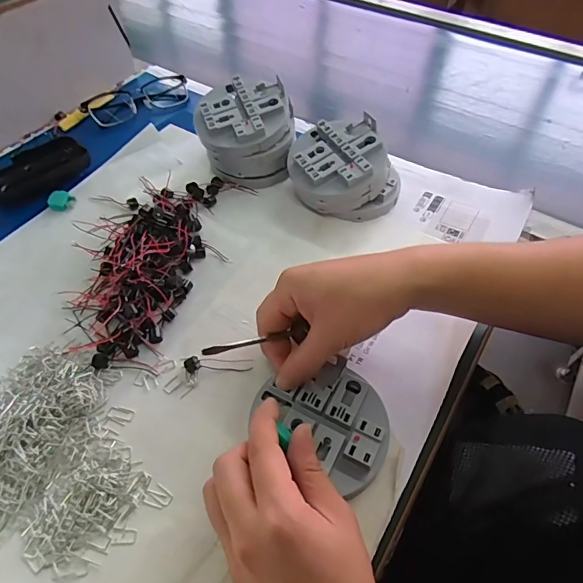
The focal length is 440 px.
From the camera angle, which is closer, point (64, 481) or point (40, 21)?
point (64, 481)

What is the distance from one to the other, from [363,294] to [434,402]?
0.125 meters

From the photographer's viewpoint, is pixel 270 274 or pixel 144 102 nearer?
pixel 270 274

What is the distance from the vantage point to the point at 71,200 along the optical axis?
0.477m

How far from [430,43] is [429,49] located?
31mm

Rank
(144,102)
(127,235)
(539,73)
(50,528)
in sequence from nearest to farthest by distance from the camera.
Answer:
(50,528)
(127,235)
(144,102)
(539,73)

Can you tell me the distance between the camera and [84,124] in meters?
0.575

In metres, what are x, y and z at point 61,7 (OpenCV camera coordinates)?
(-0.274, -0.339, 0.521)

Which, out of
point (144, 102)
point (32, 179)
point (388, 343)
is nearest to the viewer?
point (388, 343)

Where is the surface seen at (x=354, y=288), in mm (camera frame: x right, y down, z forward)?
(42, -2, 291)

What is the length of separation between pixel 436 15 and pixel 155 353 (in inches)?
31.15

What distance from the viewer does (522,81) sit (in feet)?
2.198

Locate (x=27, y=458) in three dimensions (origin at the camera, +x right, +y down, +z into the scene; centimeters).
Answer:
(-18.8, 11.9, 31.1)

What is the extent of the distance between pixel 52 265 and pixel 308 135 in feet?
0.980

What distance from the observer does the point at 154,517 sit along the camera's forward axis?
0.300 metres

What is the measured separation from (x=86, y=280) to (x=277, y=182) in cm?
22.7

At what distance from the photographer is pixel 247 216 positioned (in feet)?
1.536

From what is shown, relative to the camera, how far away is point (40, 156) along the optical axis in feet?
1.657

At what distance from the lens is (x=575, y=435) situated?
0.439 m

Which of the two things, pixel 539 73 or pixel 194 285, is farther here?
pixel 539 73

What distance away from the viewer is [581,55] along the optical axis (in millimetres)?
699

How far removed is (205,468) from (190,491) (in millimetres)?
18

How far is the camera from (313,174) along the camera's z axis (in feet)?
1.451
